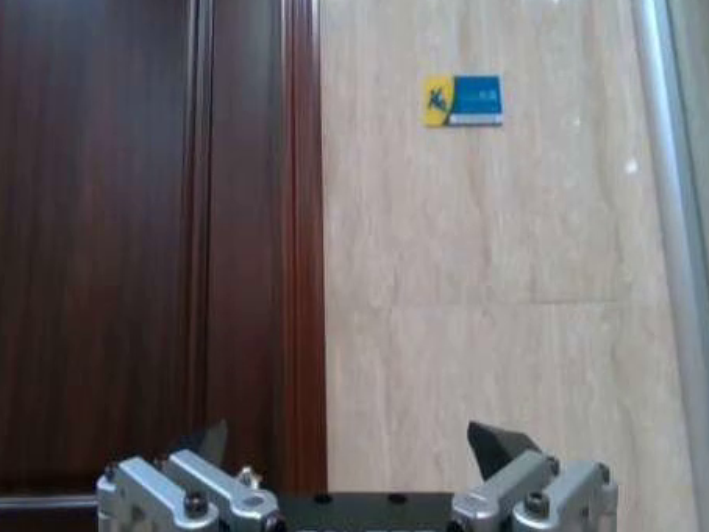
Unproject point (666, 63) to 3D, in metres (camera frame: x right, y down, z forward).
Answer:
(0.463, -0.227, 0.778)

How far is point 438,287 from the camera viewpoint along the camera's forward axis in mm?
707

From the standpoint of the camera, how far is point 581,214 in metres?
0.746

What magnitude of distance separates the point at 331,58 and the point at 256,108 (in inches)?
6.14

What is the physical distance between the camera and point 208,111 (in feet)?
2.721

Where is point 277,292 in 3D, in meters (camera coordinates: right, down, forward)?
(-0.108, 0.028, 0.694)

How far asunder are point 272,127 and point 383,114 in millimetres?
194

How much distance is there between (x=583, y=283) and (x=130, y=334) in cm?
67.1

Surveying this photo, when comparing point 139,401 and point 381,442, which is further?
point 139,401

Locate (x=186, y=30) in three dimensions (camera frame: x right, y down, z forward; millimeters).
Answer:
(-291, -306, 853)

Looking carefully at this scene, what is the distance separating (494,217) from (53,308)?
0.674 meters

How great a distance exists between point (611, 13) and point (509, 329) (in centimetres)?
42.1

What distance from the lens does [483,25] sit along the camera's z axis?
788 mm

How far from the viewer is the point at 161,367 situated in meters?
0.752

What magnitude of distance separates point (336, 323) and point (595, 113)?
459 millimetres

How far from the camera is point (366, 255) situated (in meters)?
0.706

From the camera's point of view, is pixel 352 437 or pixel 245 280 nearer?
pixel 352 437

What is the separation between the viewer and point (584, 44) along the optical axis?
79.7cm

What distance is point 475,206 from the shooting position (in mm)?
733

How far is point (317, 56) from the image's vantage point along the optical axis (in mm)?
737

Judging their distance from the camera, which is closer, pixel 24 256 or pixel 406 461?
pixel 406 461
